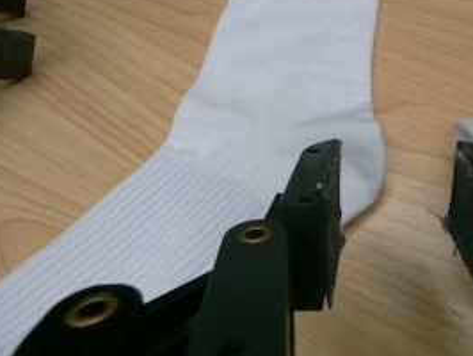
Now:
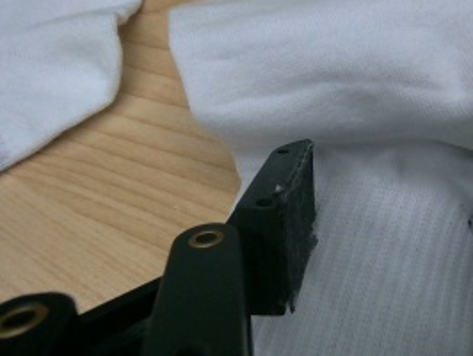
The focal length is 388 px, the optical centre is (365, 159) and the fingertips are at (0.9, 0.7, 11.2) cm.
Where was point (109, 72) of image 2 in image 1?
[373, 175]
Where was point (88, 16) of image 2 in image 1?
[344, 120]
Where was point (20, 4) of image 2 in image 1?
[274, 102]
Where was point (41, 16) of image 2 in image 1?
[298, 116]
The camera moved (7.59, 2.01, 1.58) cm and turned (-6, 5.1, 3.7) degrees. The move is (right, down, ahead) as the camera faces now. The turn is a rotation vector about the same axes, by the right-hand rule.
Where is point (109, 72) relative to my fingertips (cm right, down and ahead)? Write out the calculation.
In image 1: (373, 175)
Lens distortion: small
Without the rotation = (373, 175) rotated by (6, -5.1, -3.7) degrees = (338, 135)
Shift in x = 338 − 109 = 229 px
Pixels from centre = 338 − 365 = -27 px
Depth = (focal length × move right − pixels from centre × move ahead) ÷ shift = (388 × 7.59 − (-27) × 1.58) ÷ 229 = (2944.92 − (-42.66)) ÷ 229 = 2987.58 ÷ 229 = 13.0 cm
Right of the camera = (x − centre x) × depth ÷ focal length = (109 − 365) × 13.0 ÷ 388 = -8.6 cm
Down from the camera = (y − centre y) × depth ÷ focal length = (72 − 159) × 13.0 ÷ 388 = -2.9 cm
Offset = (right, down, depth) − fingertips = (-8.6, -2.9, 13.0) − (0.9, 0.7, 11.2) = (-9.5, -3.6, 1.8) cm
Between the fingers? no
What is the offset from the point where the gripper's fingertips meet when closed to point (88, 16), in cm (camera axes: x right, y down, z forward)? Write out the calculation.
In image 1: (344, 120)
Lens distortion: small
Without the rotation = (344, 120) rotated by (6, -5.1, -3.7) degrees = (305, 80)
Shift in x = 305 − 88 = 217 px
Pixels from centre = 305 − 365 = -60 px
Depth = (focal length × move right − pixels from centre × move ahead) ÷ shift = (388 × 7.59 − (-60) × 1.58) ÷ 217 = (2944.92 − (-94.8)) ÷ 217 = 3039.72 ÷ 217 = 14.0 cm
Right of the camera = (x − centre x) × depth ÷ focal length = (88 − 365) × 14.0 ÷ 388 = -10.0 cm
Down from the camera = (y − centre y) × depth ÷ focal length = (16 − 159) × 14.0 ÷ 388 = -5.2 cm
Offset = (right, down, depth) − fingertips = (-10.0, -5.2, 14.0) − (0.9, 0.7, 11.2) = (-10.9, -5.9, 2.8) cm
Between the fingers? no
